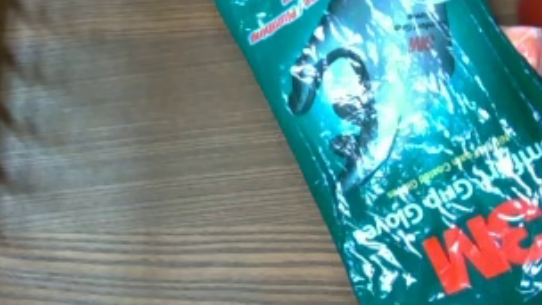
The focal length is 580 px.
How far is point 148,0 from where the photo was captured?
363mm

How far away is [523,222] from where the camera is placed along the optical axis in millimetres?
273

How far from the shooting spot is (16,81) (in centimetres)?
36.2

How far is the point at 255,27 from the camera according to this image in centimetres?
33.3

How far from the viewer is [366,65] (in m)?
0.31

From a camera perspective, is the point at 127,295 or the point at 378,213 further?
the point at 127,295

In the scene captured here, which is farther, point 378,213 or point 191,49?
point 191,49

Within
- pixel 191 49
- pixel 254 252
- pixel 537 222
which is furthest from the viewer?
pixel 191 49

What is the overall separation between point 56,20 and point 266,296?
0.22 meters

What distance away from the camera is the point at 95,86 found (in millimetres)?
356

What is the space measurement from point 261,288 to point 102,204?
0.11 m

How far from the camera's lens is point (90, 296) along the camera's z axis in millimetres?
333

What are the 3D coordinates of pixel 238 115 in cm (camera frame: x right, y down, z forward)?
(-2.0, -2.2, 34.4)

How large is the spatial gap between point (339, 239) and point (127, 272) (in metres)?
0.12

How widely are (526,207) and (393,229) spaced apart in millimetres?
63

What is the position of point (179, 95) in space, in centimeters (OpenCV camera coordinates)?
(-5.6, -3.4, 35.0)

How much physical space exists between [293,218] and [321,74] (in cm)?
8.3

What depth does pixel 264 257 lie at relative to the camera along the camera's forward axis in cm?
32.8

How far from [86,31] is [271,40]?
0.12m

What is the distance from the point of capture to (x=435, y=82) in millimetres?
292

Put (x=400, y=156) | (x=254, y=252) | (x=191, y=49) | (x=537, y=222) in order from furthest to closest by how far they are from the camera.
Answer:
(x=191, y=49) > (x=254, y=252) > (x=400, y=156) > (x=537, y=222)

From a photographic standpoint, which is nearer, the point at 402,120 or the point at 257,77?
the point at 402,120

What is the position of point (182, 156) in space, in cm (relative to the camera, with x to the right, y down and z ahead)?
(-5.3, 0.2, 34.3)
